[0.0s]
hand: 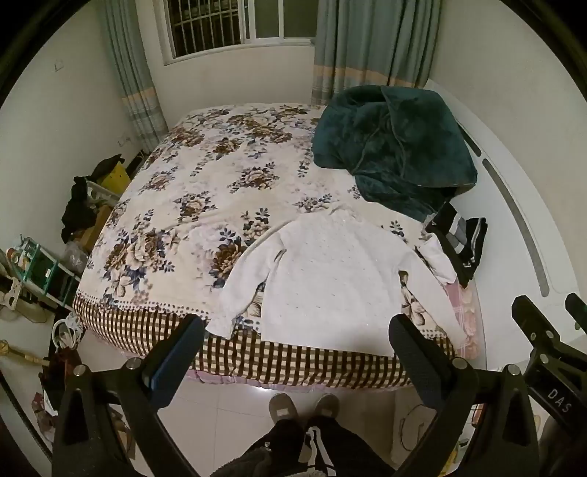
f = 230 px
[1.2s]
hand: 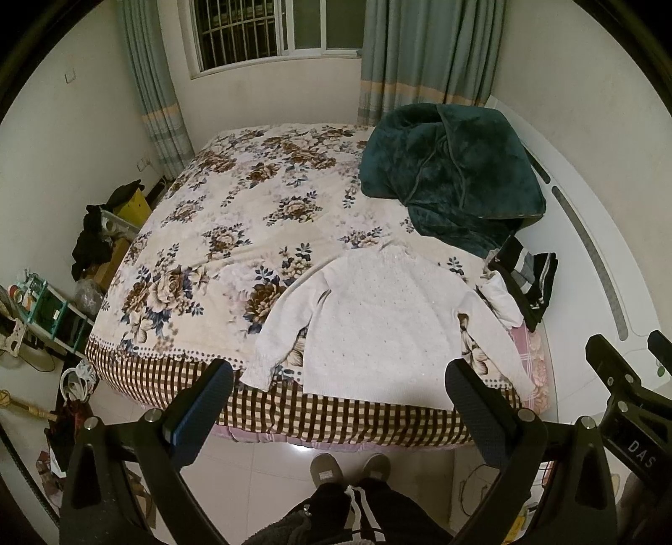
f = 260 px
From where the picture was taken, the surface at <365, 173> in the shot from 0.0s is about 97.3 cm away.
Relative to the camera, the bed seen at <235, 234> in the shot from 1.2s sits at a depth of 94.1 cm.
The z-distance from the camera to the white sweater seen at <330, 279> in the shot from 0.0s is 73.7 cm.
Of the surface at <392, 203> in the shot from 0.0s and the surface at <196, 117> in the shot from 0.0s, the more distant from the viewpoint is the surface at <196, 117> in the shot from 0.0s.
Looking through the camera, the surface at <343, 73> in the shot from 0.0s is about 127.6 cm away.
